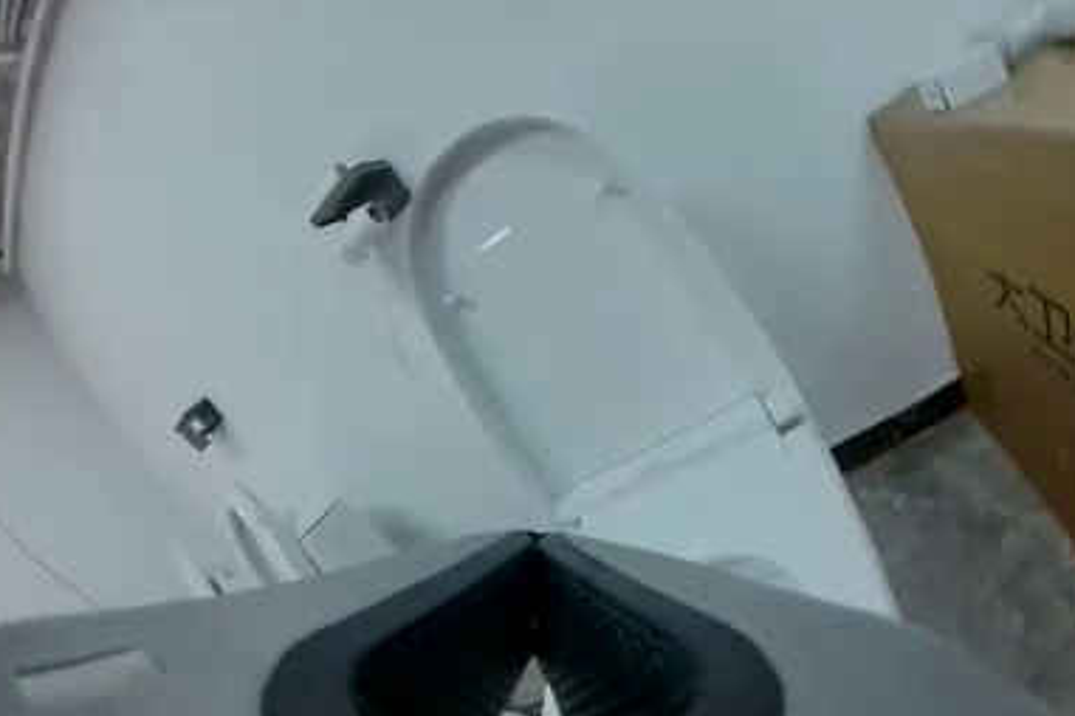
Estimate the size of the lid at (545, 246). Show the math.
True size ~ 47.7 cm
Endpoints: (478, 131), (659, 440)
Apparent size = sqrt((659 - 478)**2 + (440 - 131)**2) = 358 px
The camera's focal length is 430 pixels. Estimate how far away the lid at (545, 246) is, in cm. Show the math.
Depth = focal length * true size / apparent size = 430 * 47.7 / 358 = 57.3 cm
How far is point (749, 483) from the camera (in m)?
0.471
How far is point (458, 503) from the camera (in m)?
1.119
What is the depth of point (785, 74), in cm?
56.0
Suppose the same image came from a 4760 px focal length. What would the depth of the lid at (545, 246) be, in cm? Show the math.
Depth = focal length * true size / apparent size = 4760 * 47.7 / 358 = 634.2 cm
